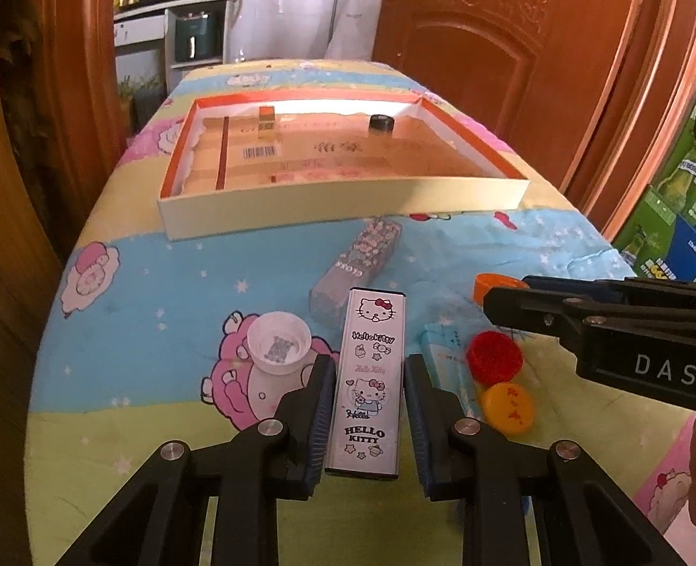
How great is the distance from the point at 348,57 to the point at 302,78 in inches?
46.09

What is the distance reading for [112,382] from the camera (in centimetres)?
13.0

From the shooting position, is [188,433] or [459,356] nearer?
[188,433]

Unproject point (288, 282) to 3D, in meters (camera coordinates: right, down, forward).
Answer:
(-0.035, 0.000, 0.189)

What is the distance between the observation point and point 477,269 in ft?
0.70

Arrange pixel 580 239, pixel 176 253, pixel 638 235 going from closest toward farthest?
pixel 176 253, pixel 580 239, pixel 638 235

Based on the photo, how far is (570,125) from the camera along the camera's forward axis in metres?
0.53

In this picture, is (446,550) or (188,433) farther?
(188,433)

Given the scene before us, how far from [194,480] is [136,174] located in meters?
0.29

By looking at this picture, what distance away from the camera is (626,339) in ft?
0.21

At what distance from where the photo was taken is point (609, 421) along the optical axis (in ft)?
0.46

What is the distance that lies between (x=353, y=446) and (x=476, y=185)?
0.22 m

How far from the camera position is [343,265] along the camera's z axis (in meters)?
0.18

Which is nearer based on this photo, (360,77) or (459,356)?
(459,356)

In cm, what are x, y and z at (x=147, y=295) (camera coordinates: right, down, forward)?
(-11.8, 0.8, 16.8)

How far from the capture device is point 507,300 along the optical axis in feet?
0.45

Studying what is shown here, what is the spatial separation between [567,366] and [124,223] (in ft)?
1.06

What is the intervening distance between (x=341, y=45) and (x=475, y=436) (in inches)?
71.10

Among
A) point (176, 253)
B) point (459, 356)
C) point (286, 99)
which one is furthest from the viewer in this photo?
point (286, 99)

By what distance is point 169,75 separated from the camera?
1.34 meters

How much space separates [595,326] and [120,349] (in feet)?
0.68

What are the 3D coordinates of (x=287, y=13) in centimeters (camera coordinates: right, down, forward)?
(-43.4, -173.4, 157.3)

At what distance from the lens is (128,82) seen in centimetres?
134.1
